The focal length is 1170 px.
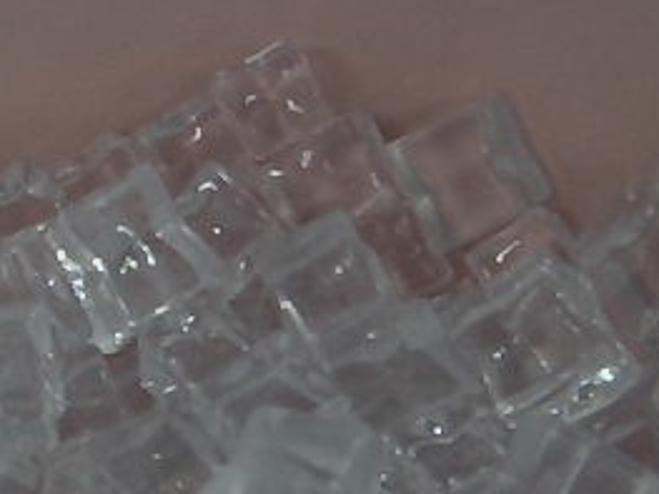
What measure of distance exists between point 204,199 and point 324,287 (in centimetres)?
2.9

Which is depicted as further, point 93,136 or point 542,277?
point 93,136

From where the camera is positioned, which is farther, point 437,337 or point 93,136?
point 93,136

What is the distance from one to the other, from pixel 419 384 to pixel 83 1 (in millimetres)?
100

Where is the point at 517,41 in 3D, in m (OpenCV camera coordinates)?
(0.035, -0.039, 0.234)

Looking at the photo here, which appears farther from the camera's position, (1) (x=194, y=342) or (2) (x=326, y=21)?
(2) (x=326, y=21)

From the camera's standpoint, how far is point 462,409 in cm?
20.6

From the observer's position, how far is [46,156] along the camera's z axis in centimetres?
23.8

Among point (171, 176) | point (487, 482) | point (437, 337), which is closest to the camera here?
point (487, 482)

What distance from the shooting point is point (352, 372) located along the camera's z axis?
20.9 centimetres

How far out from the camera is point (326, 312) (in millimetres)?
216

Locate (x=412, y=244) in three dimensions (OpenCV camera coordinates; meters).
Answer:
(0.016, 0.000, 0.232)

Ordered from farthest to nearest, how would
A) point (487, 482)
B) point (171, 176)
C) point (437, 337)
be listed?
point (171, 176)
point (437, 337)
point (487, 482)

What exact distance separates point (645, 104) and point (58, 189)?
0.11 m

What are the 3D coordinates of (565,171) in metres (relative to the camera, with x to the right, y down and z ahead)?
(0.045, -0.014, 0.235)

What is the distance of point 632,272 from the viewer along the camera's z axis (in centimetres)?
21.6

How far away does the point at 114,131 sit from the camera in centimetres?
24.4

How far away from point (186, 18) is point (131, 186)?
42mm

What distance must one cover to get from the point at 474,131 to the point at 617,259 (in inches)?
1.54

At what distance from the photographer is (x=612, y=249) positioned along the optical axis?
21.9cm

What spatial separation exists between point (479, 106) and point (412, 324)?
4.9 cm

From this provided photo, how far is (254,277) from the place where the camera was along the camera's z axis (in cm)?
22.0

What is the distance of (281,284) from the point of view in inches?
8.60
